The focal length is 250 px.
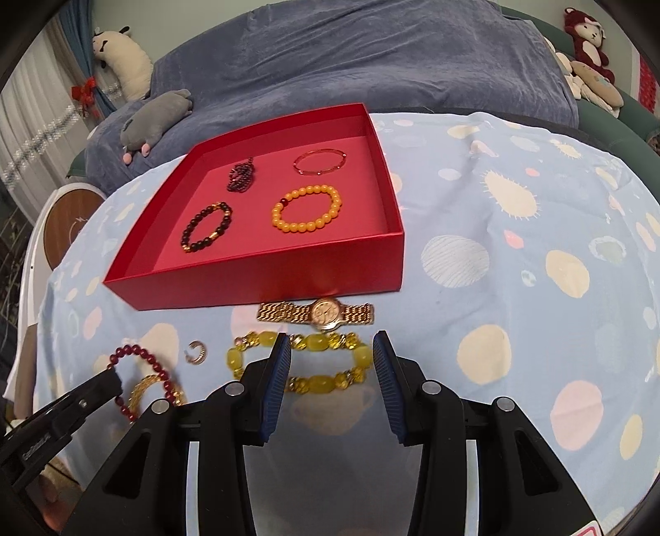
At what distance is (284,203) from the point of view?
0.230 meters

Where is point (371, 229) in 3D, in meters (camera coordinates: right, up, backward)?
(0.030, 0.036, -0.192)

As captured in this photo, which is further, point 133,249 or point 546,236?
point 133,249

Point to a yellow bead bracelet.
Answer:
[322, 363]

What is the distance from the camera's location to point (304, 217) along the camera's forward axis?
0.217m

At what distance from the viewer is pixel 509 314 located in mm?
128

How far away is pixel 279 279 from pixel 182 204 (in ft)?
0.724

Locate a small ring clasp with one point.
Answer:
[196,352]

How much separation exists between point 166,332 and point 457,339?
0.211 meters

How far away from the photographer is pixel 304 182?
0.826ft

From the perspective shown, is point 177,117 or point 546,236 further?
point 177,117

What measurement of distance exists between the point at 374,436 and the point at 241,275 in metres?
0.117

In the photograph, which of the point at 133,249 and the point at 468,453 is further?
the point at 133,249

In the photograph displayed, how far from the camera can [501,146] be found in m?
0.242

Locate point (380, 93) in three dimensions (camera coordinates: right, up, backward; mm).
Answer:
(156, 585, -650)

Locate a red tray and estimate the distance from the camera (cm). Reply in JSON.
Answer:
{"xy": [264, 280], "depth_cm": 15.2}

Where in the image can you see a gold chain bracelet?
(154,390)

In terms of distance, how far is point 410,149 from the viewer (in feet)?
0.852

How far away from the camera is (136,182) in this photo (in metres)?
0.447

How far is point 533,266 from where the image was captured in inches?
5.69

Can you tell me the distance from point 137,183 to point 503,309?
2.212 feet

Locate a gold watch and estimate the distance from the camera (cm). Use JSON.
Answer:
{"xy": [317, 313], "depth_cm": 15.6}
